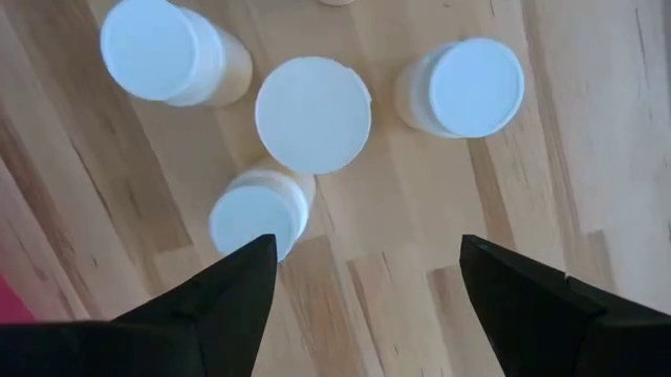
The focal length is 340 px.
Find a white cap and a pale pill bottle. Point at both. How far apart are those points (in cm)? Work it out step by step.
White cap: at (312, 101), depth: about 12.8 cm
Pale pill bottle: at (264, 204), depth: about 13.4 cm
Offset across the image: about 4.4 cm
Depth offset = 13.4 - 12.8 = 0.6 cm
Total distance = sqrt(offset across the image^2 + depth offset^2) = sqrt(4.4^2 + 0.6^2) = 4.4 cm
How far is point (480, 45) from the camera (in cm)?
11.9
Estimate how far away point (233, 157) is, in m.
0.199
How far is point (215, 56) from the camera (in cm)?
13.2
